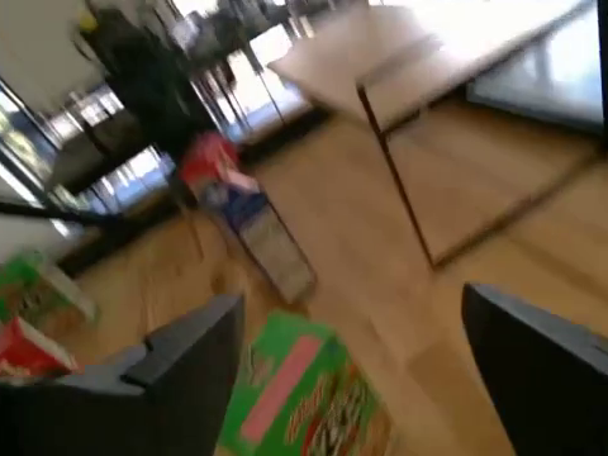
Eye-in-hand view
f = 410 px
To line the gripper up with the green cereal box at pixel (305, 411) in its own frame, it must move 9 cm down.
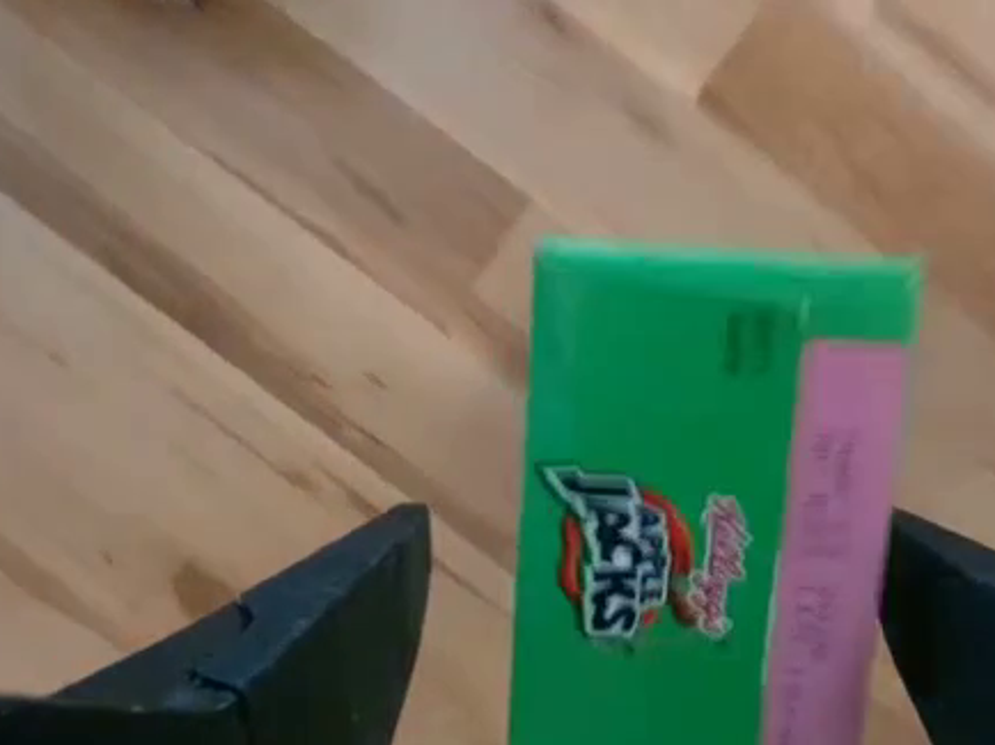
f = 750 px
To line the gripper up with the green cereal box at pixel (721, 356) in its own frame, it must move 3 cm up.
